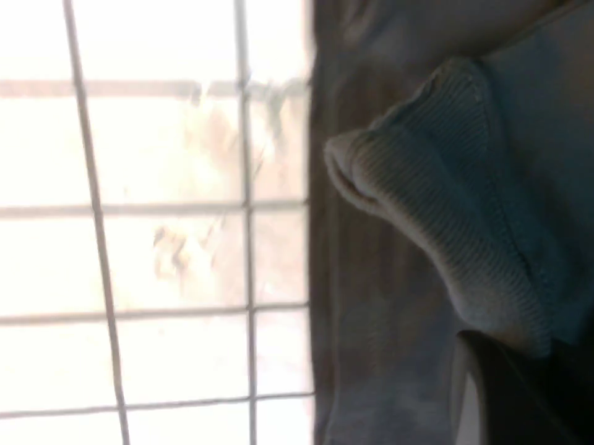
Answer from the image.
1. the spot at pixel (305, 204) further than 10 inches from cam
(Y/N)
N
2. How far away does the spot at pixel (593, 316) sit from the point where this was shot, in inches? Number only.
6.5
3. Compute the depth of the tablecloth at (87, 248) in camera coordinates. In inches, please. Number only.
7.1
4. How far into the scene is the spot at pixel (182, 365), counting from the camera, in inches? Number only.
7.9
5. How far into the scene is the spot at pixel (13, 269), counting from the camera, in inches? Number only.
7.1
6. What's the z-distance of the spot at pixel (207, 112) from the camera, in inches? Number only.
6.7
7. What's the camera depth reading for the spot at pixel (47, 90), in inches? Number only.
6.4
